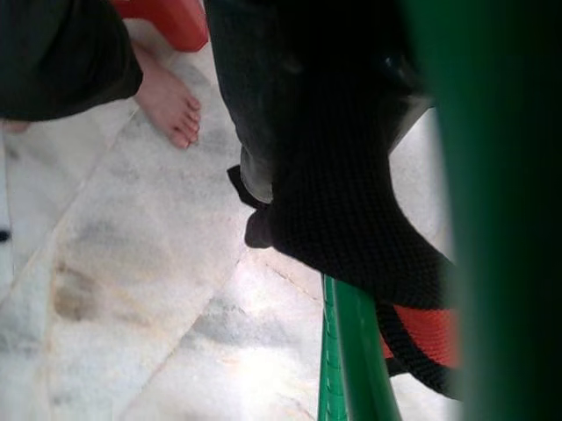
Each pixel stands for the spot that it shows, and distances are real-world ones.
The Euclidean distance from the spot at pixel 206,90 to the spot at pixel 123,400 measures six hundred twenty-four millimetres.
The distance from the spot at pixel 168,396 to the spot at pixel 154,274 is two hundred forty-three millimetres.
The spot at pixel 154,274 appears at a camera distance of six hundred sixty-six millimetres.
